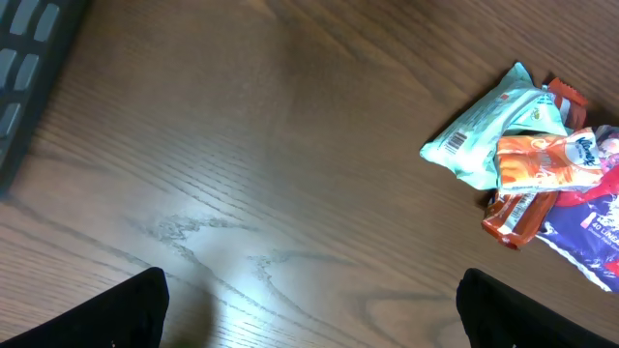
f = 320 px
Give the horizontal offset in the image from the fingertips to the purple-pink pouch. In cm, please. I'd say 24.4 centimetres to the right.
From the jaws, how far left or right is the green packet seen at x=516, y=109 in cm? My estimate is 17.4 centimetres to the right.
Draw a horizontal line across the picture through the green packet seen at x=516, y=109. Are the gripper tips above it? No.
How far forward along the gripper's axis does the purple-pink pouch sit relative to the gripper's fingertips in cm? I'd say 16.2 centimetres.
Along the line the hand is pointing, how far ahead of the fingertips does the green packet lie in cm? About 19.1 centimetres along the axis.
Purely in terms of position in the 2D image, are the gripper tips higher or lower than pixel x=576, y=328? In the 2D image, the gripper tips appear higher than pixel x=576, y=328.
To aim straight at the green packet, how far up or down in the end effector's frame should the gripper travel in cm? Shift 0.5 centimetres up to line up.
